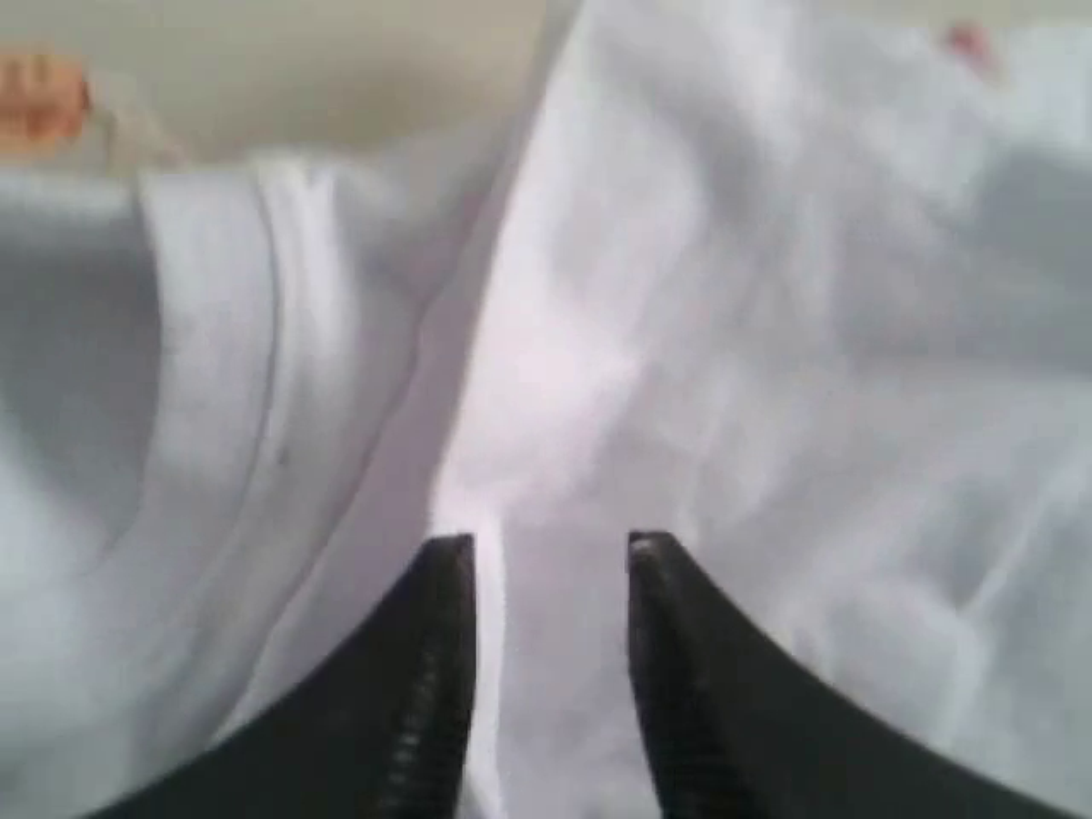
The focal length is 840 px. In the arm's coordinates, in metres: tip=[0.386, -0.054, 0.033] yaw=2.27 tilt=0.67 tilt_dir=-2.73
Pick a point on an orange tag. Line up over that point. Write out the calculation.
Orange tag: at (43, 86)
Where the gripper would land: (491, 600)
Offset right in the picture ≈ -0.103 m
Offset up in the picture ≈ 0.111 m
Picture right, in the arm's axes = (cos(yaw), sin(yaw)) = (cos(2.27), sin(2.27)) = (-0.644, 0.765)
Picture up, in the arm's axes = (-sin(yaw), cos(yaw)) = (-0.765, -0.644)
Move = offset right × picture right + offset up × picture up = -0.103 × (-0.644, 0.765) + 0.111 × (-0.765, -0.644) = (-0.019, -0.150) m
New position = tip + move = (0.386, -0.054) + (-0.019, -0.150) = (0.367, -0.204) m
Distance to move = √((-0.019)² + (-0.150)²) = 0.151 m
Lined up to begin with (within 0.02 m)? 0.151 ≥ 0.02, so no
